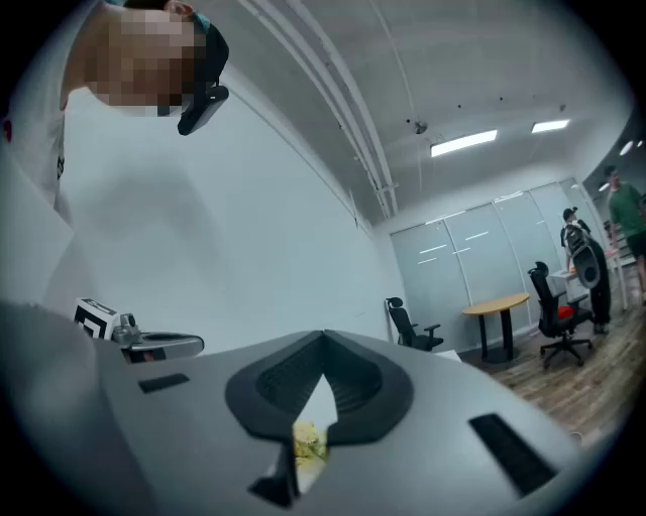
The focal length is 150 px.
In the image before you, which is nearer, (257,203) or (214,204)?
(214,204)

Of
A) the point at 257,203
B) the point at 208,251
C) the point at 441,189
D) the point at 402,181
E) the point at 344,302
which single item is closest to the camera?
the point at 208,251

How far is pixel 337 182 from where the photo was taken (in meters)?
1.610

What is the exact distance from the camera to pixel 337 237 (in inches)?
44.66

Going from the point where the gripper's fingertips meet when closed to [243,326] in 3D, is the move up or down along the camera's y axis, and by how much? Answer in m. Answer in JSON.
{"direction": "down", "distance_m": 0.133}

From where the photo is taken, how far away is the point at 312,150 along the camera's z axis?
122.0cm

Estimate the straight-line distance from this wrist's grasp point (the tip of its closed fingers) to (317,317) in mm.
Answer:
597

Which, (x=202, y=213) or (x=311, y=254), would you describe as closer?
(x=202, y=213)

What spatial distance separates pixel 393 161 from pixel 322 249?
2620 millimetres

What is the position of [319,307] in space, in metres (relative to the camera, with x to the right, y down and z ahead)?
(-0.016, 0.233, 0.697)

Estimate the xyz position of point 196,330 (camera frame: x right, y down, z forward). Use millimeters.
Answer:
(-282, 160, 264)

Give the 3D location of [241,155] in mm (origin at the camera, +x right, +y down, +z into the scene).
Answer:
(-330, -420, 509)

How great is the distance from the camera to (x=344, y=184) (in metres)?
1.825

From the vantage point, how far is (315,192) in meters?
1.014

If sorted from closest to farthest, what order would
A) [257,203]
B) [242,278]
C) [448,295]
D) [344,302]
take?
1. [242,278]
2. [257,203]
3. [344,302]
4. [448,295]

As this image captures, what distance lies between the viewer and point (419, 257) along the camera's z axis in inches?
93.59

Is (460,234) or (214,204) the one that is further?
(460,234)

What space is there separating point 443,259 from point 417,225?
763 mm

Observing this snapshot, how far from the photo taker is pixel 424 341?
5.235ft

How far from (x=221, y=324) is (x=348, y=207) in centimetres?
163.8

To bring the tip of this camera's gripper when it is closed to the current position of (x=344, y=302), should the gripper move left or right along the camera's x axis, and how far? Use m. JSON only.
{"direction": "right", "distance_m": 0.145}

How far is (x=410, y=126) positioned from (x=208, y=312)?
10.370 ft

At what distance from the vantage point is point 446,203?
7.378ft

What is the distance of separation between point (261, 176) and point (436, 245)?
9.085 feet

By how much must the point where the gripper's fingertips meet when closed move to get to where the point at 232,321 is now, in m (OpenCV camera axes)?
(-0.229, 0.114, 0.242)

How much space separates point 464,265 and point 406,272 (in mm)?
996

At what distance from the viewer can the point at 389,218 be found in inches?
109.80
